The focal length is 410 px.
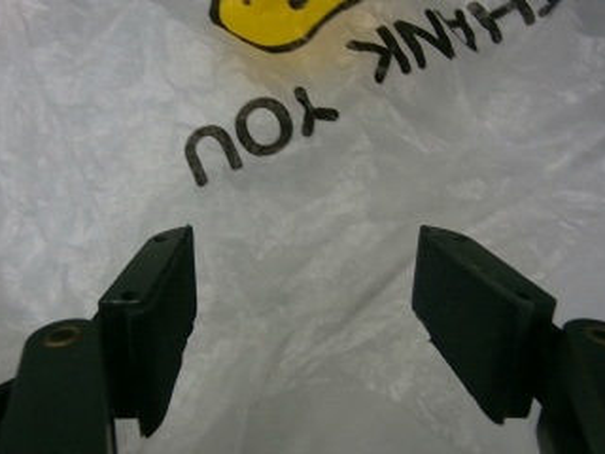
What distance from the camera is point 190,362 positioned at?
0.545 ft

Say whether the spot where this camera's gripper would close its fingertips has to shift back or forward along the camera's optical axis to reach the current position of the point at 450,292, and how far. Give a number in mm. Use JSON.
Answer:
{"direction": "back", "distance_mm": 23}

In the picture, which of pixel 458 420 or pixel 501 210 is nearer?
pixel 458 420

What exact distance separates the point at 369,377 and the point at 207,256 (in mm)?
87

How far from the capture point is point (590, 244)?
0.599 feet

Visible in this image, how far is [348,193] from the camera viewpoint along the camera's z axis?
0.197 m

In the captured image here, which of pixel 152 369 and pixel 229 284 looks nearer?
pixel 152 369

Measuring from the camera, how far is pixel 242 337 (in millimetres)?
170

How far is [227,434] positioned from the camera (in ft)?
0.508

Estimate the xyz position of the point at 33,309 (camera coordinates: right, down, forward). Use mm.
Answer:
(-124, 38, 178)

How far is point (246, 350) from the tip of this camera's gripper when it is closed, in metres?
0.073

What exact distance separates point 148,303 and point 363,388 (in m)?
0.116

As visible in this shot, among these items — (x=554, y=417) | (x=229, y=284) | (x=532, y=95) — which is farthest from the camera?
(x=532, y=95)

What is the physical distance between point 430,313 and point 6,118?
26.5cm

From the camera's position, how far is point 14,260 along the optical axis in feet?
0.625

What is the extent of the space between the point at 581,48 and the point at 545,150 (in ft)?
0.215

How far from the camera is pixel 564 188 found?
0.194 metres

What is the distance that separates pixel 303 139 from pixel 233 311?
3.71 inches

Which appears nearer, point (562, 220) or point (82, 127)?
point (562, 220)

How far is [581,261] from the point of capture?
0.589ft

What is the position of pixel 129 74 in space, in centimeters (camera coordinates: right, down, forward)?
(-10.2, -9.0, 23.4)

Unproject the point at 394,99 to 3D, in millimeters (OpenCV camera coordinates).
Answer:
(47, -67, 218)

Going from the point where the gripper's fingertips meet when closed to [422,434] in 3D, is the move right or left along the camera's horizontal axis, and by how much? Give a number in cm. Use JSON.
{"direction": "right", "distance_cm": 4.3}

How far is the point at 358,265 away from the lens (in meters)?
0.182

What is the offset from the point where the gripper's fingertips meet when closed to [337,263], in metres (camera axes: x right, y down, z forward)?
(0.014, 0.009, 0.069)

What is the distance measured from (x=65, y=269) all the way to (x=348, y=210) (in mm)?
137

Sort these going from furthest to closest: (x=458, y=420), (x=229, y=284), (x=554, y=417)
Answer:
(x=229, y=284)
(x=458, y=420)
(x=554, y=417)
